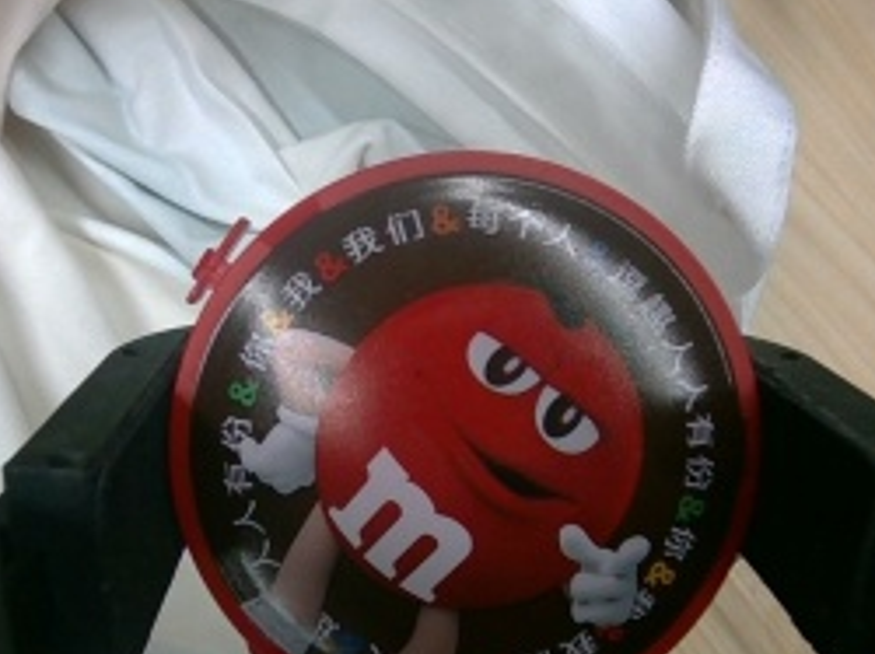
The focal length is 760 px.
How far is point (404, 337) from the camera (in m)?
0.076
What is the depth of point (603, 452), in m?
0.078
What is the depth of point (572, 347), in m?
0.077
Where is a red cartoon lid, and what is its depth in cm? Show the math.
Position in the image: (463, 435)
Edges: (173, 442), (754, 442)
Apparent size = 754 − 173 = 581 px
Real size ≈ 6.0 cm
Depth = focal length × real size ÷ apparent size = 760 × 6.0 ÷ 581 = 7.8 cm
